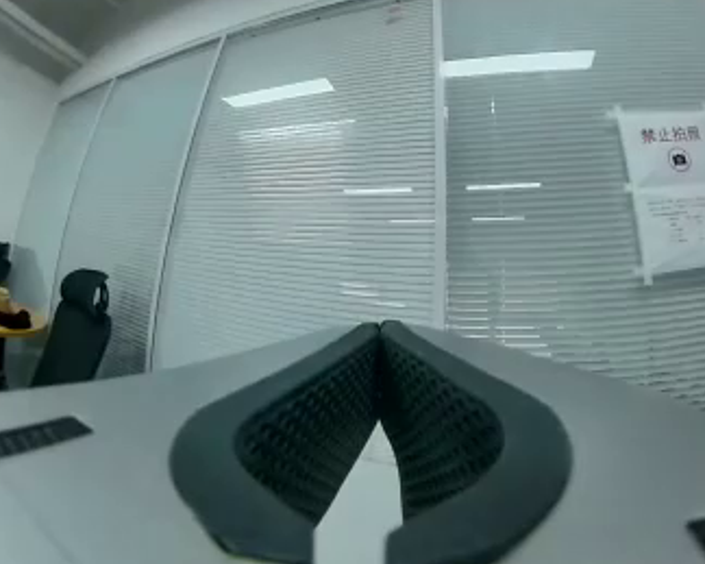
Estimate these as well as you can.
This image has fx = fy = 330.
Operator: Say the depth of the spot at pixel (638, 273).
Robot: Approximately 62.4 cm.
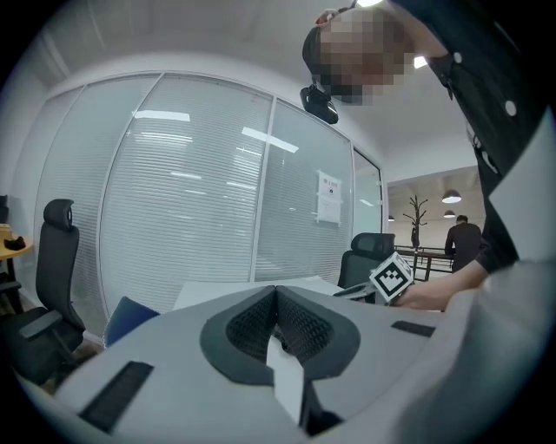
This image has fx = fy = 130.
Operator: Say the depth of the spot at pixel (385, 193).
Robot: Approximately 169.1 cm.
